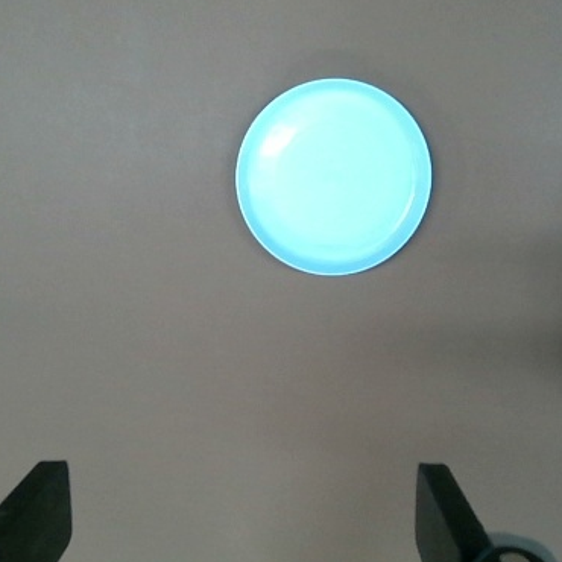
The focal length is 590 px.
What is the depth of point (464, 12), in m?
0.54
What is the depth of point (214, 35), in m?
0.57
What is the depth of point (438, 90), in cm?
55.4
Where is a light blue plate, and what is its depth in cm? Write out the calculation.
Location: (333, 160)
Endpoints: (333, 79), (333, 275)
Apparent span = 275 - 79 = 196 px
Physical span ≈ 18.6 cm
Depth = focal length · physical span / apparent span = 590 · 18.6 / 196 = 56.0 cm
